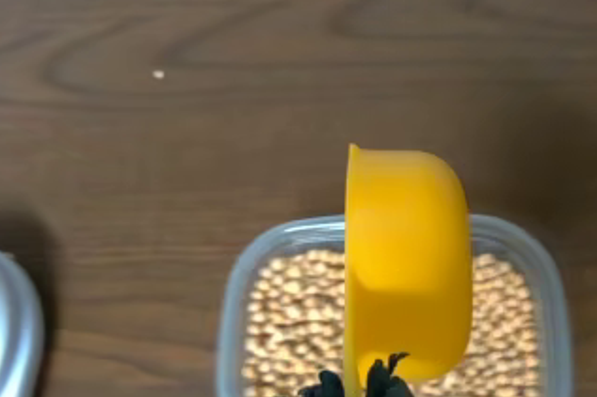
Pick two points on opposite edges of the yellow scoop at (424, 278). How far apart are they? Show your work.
Real span ≈ 2.9 cm
Opposite edges: (346, 278), (469, 279)
Apparent span = sqrt((469 - 346)^2 + (279 - 278)^2) = 123 px
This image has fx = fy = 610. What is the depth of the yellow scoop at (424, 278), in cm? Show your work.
Distance = focal length * real span / apparent span = 610 * 2.9 / 123 = 14.4 cm
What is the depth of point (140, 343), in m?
0.383
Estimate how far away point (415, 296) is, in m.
0.135
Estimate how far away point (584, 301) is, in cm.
34.1
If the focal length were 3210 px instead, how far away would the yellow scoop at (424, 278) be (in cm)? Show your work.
Distance = focal length * real span / apparent span = 3210 * 2.9 / 123 = 75.7 cm
